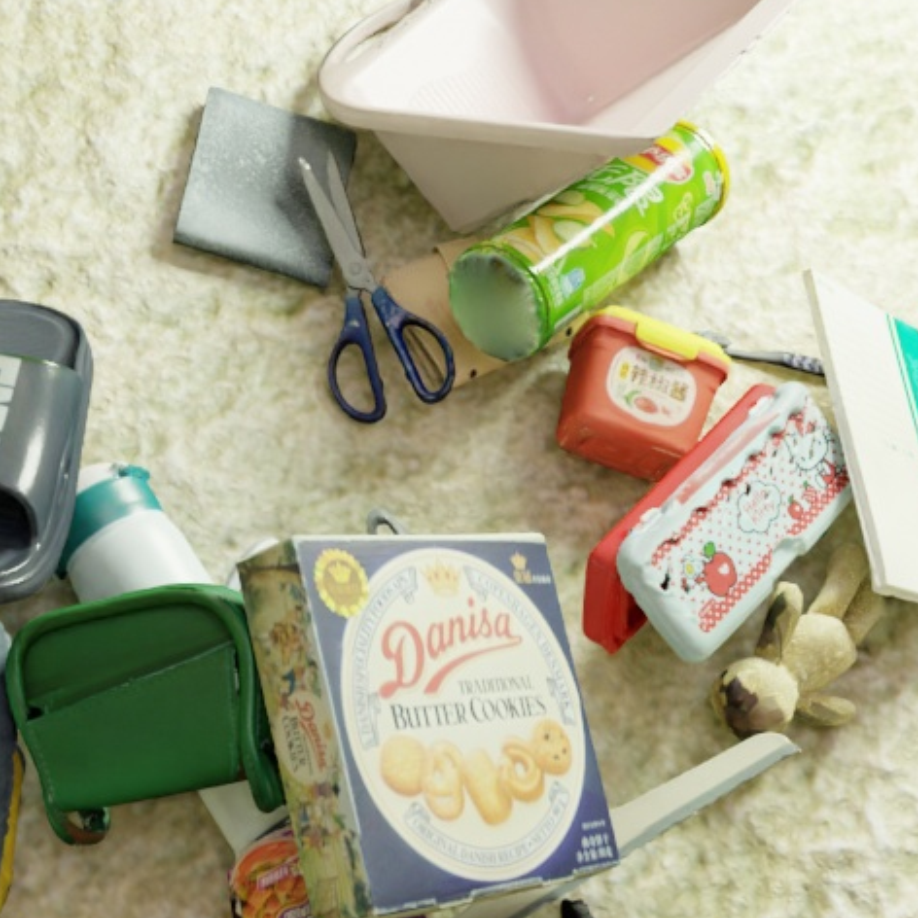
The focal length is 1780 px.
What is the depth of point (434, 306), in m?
1.085
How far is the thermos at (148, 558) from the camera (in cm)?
93.5
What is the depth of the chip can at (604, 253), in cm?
108.3
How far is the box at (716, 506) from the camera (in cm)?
102.5
